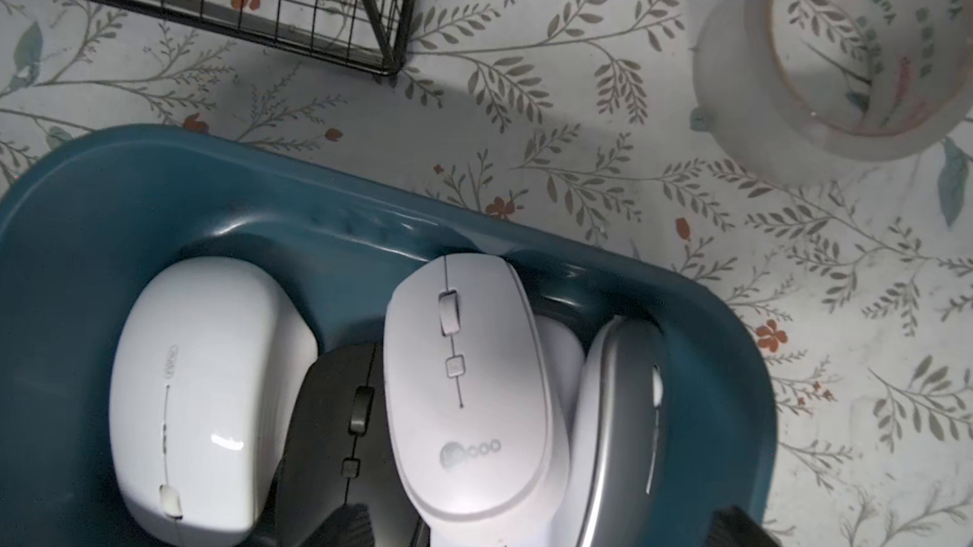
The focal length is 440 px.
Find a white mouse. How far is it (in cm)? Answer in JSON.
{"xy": [215, 356], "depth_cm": 15.9}
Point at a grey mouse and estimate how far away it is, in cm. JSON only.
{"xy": [340, 469], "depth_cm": 16.4}
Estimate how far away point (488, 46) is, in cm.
19.6
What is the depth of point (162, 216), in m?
0.161
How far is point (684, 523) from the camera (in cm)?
17.0
